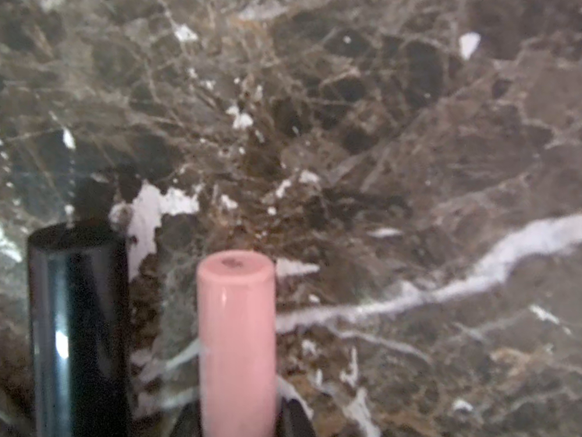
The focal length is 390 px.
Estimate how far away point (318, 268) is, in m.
0.09
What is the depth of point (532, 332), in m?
0.09
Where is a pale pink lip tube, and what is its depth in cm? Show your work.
Pixel: (233, 273)
Endpoints: (200, 383), (275, 382)
Size in the image = √((275 − 200)² + (383 − 382)²) = 75 px
True size ≈ 1.6 cm
Distance from the camera = focal length × true size / size in the image = 390 × 1.6 / 75 = 8.3 cm
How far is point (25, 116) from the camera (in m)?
0.09
